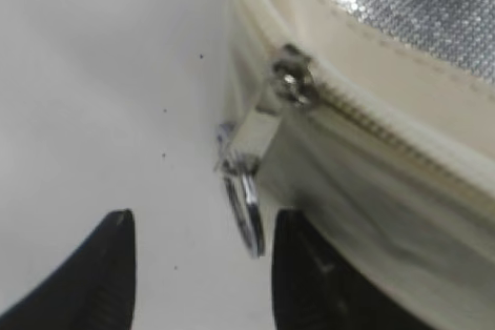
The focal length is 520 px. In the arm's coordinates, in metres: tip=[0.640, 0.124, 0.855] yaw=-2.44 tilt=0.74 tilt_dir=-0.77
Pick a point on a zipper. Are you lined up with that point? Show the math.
Zipper: at (382, 133)
Where the gripper would land if it went straight down: (221, 277)
Gap right in the image ≈ 0.032 m
Gap up in the image ≈ 0.016 m
Image right, in the arm's axes = (cos(yaw), sin(yaw)) = (cos(-2.44), sin(-2.44)) = (-0.764, -0.645)
Image up, in the arm's axes = (-sin(yaw), cos(yaw)) = (0.645, -0.764)
Move = gap right × image right + gap up × image up = 0.032 × (-0.764, -0.645) + 0.016 × (0.645, -0.764) = (-0.014, -0.033) m
Goal = tip + move = (0.640, 0.124) + (-0.014, -0.033) = (0.626, 0.091) m
Distance to move = √((-0.014)² + (-0.033)²) = 0.036 m
Lined up (within 0.02 m)? 0.036 ≥ 0.02, so no
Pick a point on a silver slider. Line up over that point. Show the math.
Silver slider: at (292, 80)
Where the gripper would land if it went straight down: (221, 277)
Gap right in the image ≈ 0.018 m
Gap up in the image ≈ 0.028 m
Image right, in the arm's axes = (cos(yaw), sin(yaw)) = (cos(-2.44), sin(-2.44)) = (-0.764, -0.645)
Image up, in the arm's axes = (-sin(yaw), cos(yaw)) = (0.645, -0.764)
Move = gap right × image right + gap up × image up = 0.018 × (-0.764, -0.645) + 0.028 × (0.645, -0.764) = (0.004, -0.033) m
Goal = tip + move = (0.640, 0.124) + (0.004, -0.033) = (0.644, 0.091) m
Distance to move = √(0.004² + (-0.033)²) = 0.033 m
Lined up before moving (within 0.02 m)? 0.033 ≥ 0.02, so no
